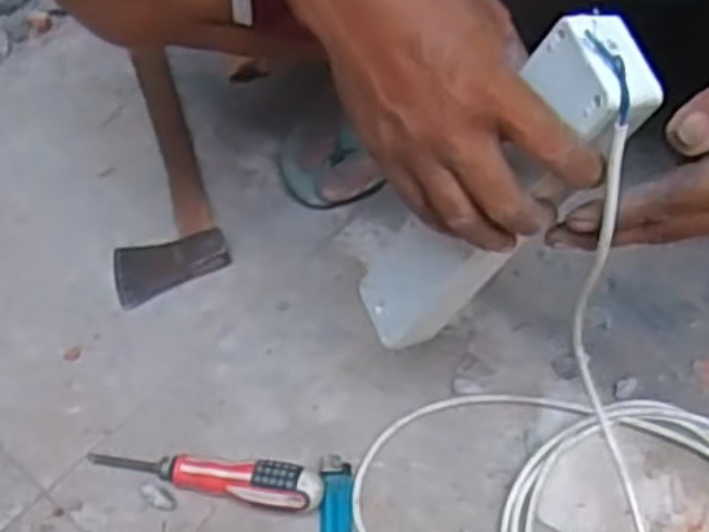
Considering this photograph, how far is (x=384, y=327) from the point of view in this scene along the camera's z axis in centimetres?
64.2

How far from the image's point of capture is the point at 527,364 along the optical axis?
0.761 m

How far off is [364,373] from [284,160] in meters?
0.230

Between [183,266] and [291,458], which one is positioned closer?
[291,458]

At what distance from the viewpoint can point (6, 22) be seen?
1006mm

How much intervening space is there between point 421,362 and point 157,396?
21.3 cm

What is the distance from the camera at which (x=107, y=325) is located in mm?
798

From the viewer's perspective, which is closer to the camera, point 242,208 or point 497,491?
point 497,491

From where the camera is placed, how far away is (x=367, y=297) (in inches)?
25.97

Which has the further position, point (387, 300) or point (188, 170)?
point (188, 170)

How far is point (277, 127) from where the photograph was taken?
90.9 cm

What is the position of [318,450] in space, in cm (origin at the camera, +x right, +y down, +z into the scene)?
(-2.8, 14.1, 72.2)

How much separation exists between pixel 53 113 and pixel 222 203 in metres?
0.212

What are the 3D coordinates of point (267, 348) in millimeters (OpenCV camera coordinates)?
(-72, 68, 783)

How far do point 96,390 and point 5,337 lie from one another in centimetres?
10.0

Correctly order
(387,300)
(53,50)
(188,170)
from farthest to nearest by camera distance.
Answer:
(53,50) > (188,170) > (387,300)

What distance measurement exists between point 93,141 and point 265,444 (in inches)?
14.17

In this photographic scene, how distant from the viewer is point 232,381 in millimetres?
766

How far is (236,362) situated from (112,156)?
254 millimetres

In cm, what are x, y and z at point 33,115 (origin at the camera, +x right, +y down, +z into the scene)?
(-31.2, -14.6, 94.2)

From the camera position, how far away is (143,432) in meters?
0.739

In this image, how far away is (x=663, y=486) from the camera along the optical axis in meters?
0.702

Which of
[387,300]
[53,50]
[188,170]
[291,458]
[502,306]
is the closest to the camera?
[387,300]
